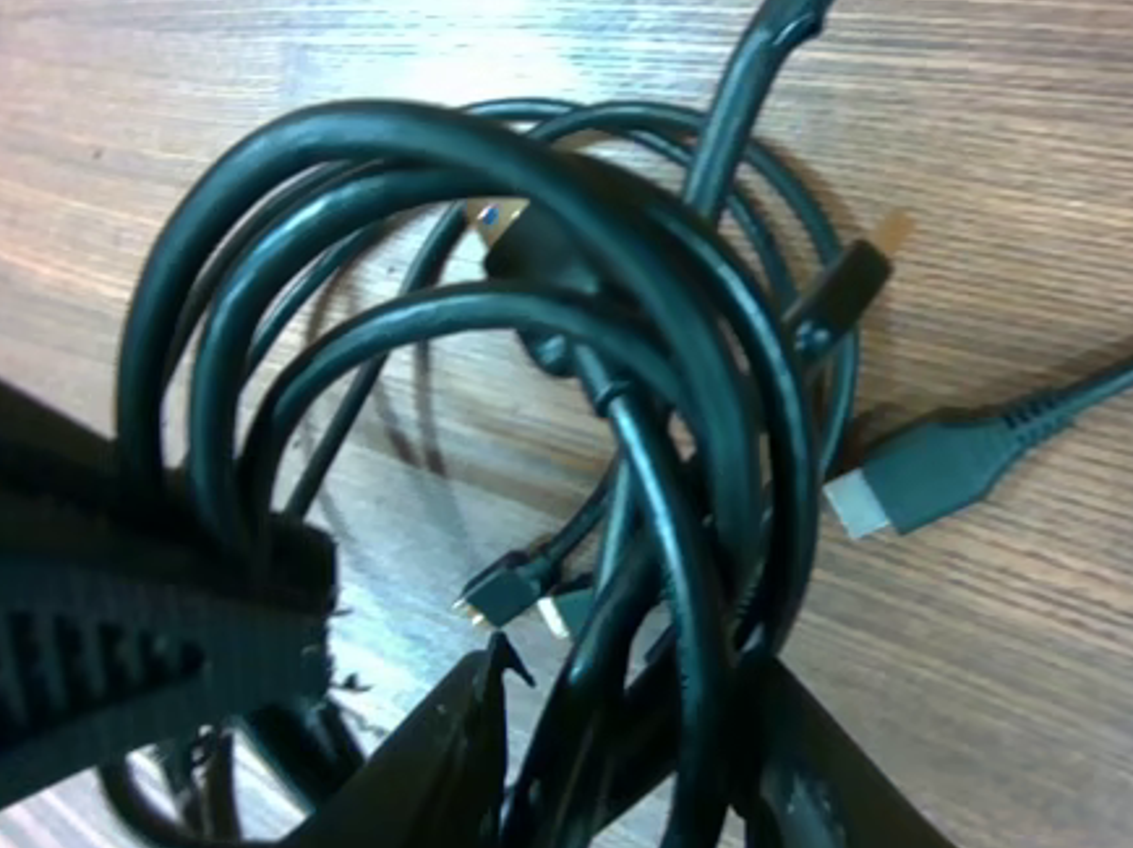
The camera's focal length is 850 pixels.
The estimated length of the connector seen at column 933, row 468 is 5.1 cm.
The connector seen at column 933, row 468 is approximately 1.9 cm in width.
